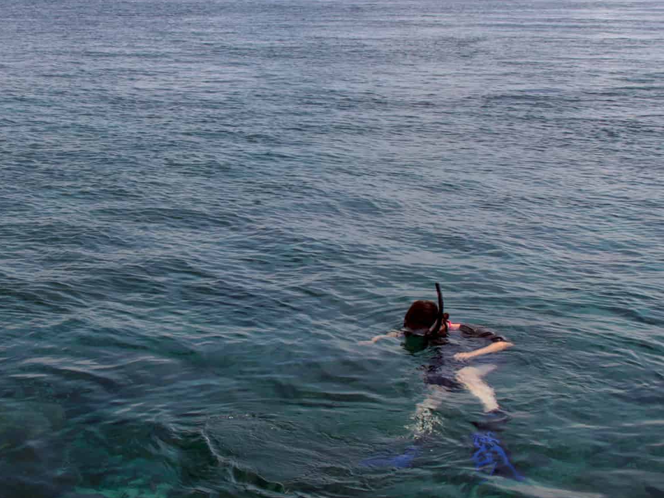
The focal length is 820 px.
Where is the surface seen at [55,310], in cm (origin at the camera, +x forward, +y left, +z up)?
(1685, 588, -132)

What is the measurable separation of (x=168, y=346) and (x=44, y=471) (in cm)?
469

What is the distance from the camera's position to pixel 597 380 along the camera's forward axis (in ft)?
51.1

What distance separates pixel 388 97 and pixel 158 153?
1755 centimetres

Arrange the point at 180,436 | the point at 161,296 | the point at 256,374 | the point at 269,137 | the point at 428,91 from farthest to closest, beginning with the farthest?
1. the point at 428,91
2. the point at 269,137
3. the point at 161,296
4. the point at 256,374
5. the point at 180,436

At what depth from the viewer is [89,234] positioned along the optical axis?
21.7 meters

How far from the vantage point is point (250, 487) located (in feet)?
37.5

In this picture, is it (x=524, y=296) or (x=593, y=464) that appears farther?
(x=524, y=296)

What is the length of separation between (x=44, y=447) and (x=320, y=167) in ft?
62.8

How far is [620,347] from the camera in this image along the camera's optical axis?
1691 centimetres

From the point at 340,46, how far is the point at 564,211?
162ft

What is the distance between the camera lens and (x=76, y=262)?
19.7 m

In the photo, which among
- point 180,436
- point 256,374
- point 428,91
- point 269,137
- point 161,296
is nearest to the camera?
point 180,436

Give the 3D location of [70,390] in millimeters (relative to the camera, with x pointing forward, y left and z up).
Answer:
(13636, 4485, -2433)

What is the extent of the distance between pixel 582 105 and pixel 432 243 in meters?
24.3

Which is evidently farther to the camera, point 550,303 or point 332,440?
point 550,303

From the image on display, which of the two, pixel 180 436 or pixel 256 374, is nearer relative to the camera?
pixel 180 436

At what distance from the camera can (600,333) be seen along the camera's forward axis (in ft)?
57.4

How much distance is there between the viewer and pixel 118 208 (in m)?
24.0

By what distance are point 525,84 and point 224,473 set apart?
42.4 m

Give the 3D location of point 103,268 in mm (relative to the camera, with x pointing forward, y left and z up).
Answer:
(19406, 5533, -474)

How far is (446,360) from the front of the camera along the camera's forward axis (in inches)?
622

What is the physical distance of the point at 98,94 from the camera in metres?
43.5
